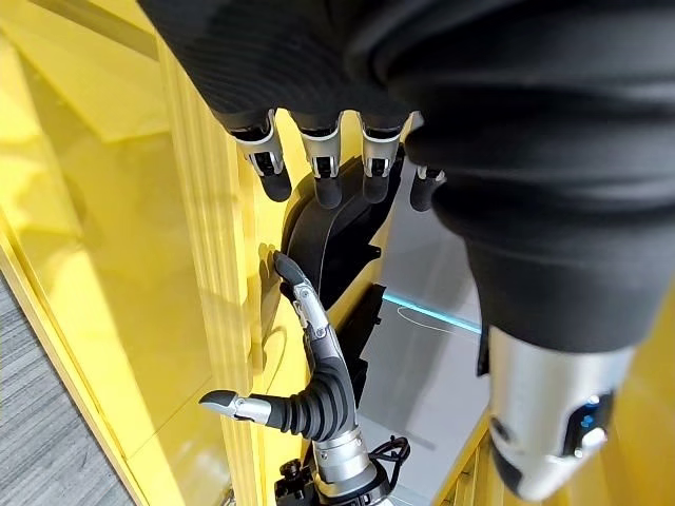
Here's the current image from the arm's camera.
- Find the difference in distance from the camera, pixel column 233, row 342 versus pixel column 389, row 486.
[a] 3.2 cm
[b] 4.8 cm
- [b] 4.8 cm
- What depth does the camera see pixel column 174, row 22 at?
[a] 10.7 cm
[b] 6.6 cm
- [b] 6.6 cm
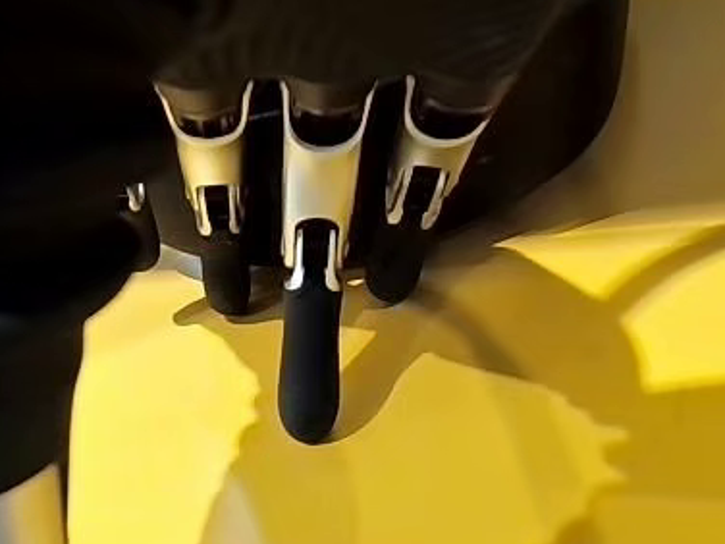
- Find the difference in distance from the camera, pixel column 448, row 326 versus pixel column 26, row 436.
[a] 16.1 cm
[b] 41.0 cm
[c] 25.7 cm
[d] 10.1 cm
- [d] 10.1 cm
- What depth does the camera see pixel column 297, row 379 at?
[a] 27.6 cm
[b] 13.1 cm
[c] 58.0 cm
- [b] 13.1 cm
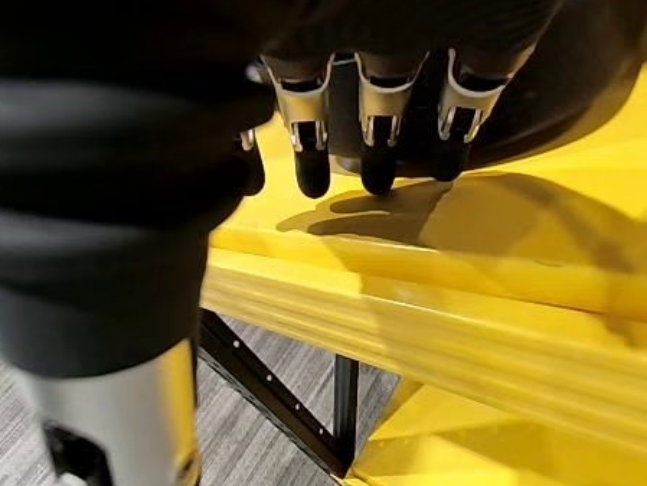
- What depth does the camera see pixel column 483, row 193 at?
[a] 99.1 cm
[b] 54.6 cm
[c] 16.5 cm
[d] 30.0 cm
- [c] 16.5 cm
